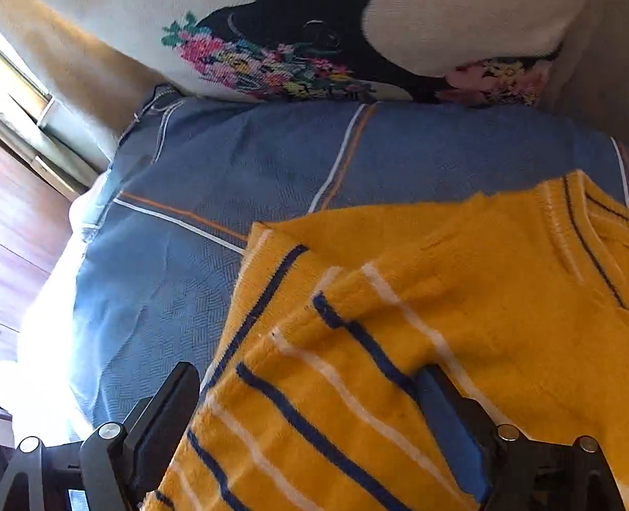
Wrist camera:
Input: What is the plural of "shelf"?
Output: The plural of "shelf" is "shelves".
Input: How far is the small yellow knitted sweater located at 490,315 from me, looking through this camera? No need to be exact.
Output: 11 cm
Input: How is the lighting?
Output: Daylight, overexposed at the left
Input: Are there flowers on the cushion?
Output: Yes, colourful ones.
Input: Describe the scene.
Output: A mustard-yellow garment with navy and pale stripes lies on a blue cover with white and orange lines. Behind it is a light cushion with a dark design and colourful flowers. Dark gripper fingers reach in from the bottom of the view, near the garment.
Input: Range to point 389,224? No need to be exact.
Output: 14 cm
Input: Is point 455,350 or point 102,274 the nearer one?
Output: point 455,350
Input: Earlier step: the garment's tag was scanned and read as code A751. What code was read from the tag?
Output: The tag's code was A751.
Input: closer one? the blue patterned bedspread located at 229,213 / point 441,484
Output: point 441,484
